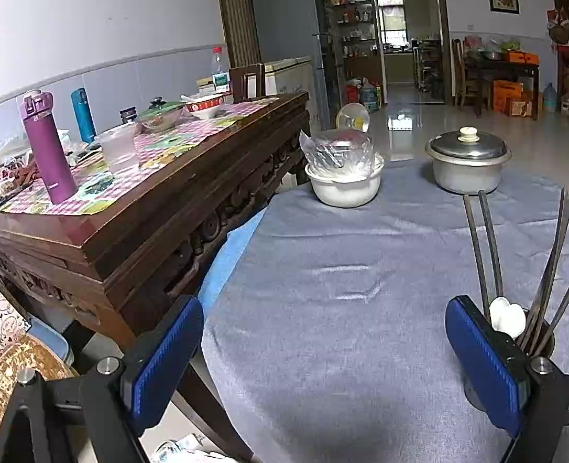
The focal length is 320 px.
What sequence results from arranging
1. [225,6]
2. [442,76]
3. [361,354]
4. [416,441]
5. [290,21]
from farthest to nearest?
1. [442,76]
2. [290,21]
3. [225,6]
4. [361,354]
5. [416,441]

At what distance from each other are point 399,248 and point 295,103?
2.198 feet

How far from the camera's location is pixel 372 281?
50.4 centimetres

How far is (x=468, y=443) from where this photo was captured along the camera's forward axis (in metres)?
0.247

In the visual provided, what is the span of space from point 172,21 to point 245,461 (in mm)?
2348

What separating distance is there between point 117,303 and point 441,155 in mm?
702

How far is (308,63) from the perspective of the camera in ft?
8.232

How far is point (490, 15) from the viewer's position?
3.136 m

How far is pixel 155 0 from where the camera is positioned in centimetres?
153.0

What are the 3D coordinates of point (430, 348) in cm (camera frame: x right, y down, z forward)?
(18.6, 15.6, 36.9)

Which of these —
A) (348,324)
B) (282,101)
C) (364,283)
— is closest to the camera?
(348,324)

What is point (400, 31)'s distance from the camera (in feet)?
13.245

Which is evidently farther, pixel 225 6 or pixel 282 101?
pixel 225 6

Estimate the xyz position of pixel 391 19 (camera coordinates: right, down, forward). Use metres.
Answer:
(1.574, -3.262, 3.958)

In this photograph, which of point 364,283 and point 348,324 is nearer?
point 348,324

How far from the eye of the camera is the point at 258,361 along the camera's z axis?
0.413 metres

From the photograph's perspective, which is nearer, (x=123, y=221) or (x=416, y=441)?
(x=416, y=441)

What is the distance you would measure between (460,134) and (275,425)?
0.715 metres

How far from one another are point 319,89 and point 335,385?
294.8 centimetres

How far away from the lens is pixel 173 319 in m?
0.107

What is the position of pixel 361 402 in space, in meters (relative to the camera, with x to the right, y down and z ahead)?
(0.084, 0.203, 0.331)

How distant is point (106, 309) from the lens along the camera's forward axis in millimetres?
424

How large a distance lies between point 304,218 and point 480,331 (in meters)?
0.627
